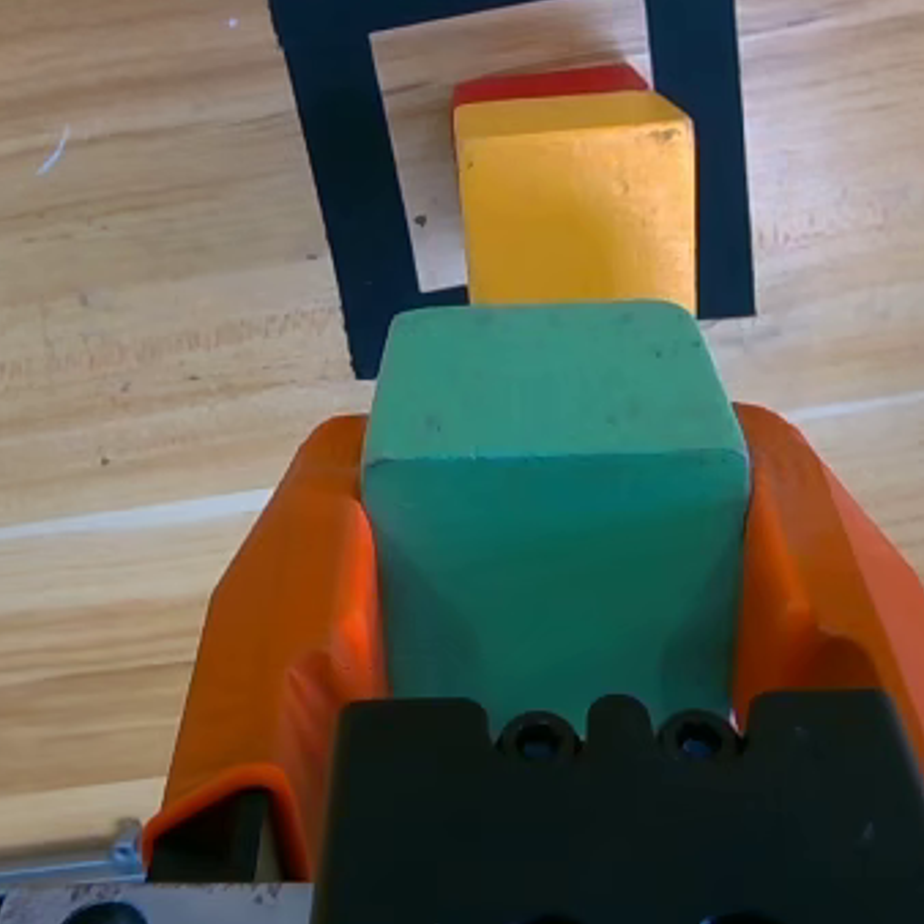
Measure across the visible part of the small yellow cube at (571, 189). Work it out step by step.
Physical size: about 3.8 cm
Opposite edges: (460, 189), (695, 189)
Apparent size = 695 - 460 = 235 px
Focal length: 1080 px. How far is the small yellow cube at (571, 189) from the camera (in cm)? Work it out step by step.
Distance = focal length * physical size / apparent size = 1080 * 3.8 / 235 = 17.5 cm
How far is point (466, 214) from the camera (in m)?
0.178
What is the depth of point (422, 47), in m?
0.245
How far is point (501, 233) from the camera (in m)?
0.179
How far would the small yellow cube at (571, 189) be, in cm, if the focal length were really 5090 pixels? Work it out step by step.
Distance = focal length * physical size / apparent size = 5090 * 3.8 / 235 = 82.3 cm
